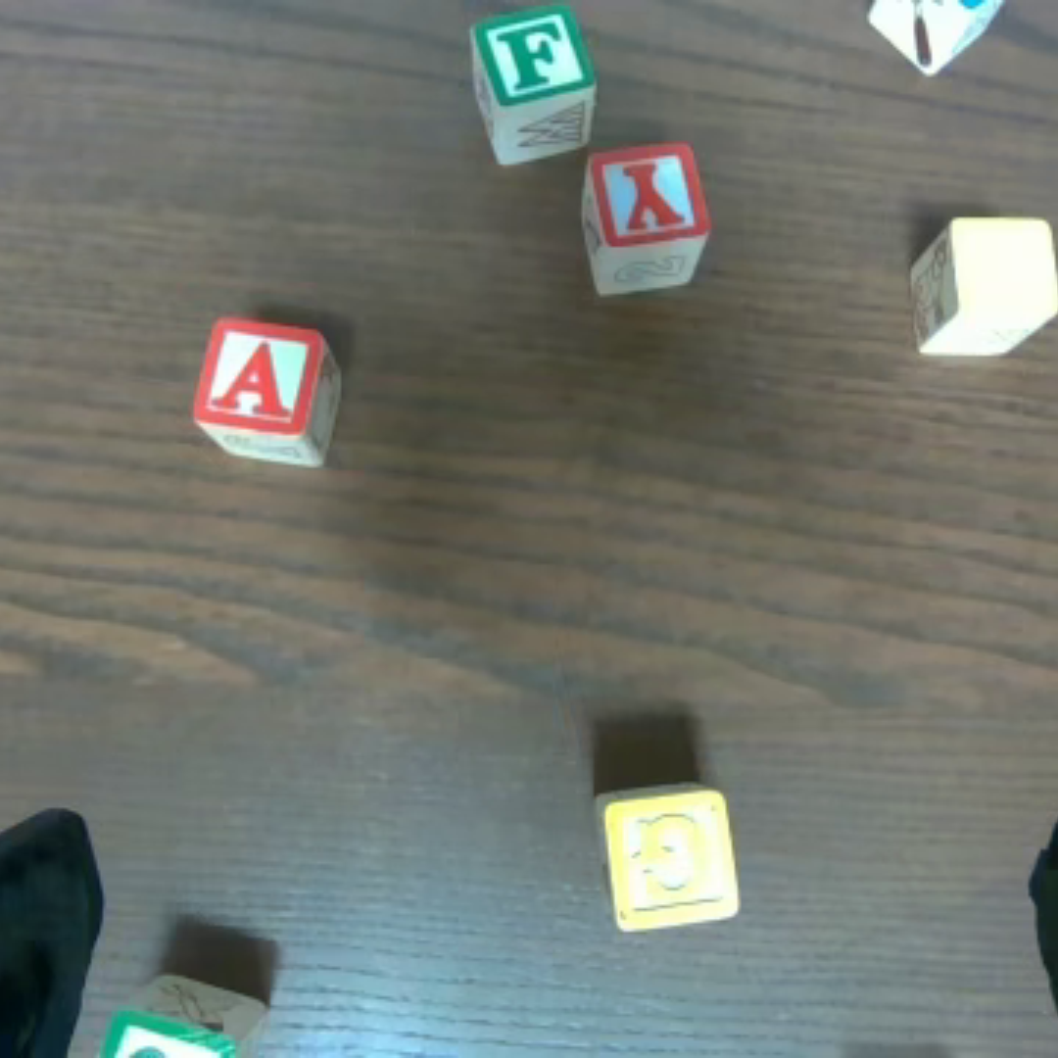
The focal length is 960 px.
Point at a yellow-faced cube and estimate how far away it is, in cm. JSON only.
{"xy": [665, 821], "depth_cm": 23.3}
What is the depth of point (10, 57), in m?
0.298
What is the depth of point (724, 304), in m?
0.294
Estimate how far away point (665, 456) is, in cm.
28.3
